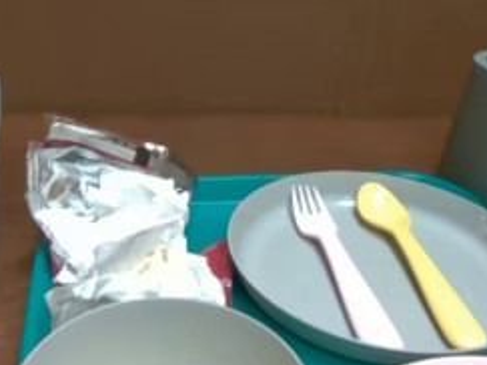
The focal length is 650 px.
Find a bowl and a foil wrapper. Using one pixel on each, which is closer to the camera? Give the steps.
Bowl: at (169, 335), depth ≈ 30.3 cm
Foil wrapper: at (111, 187), depth ≈ 38.7 cm
Comparison: 30.3 < 38.7
Closer to the camera: bowl
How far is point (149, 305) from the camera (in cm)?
29.8
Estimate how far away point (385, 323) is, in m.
0.354
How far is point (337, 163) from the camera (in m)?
0.540
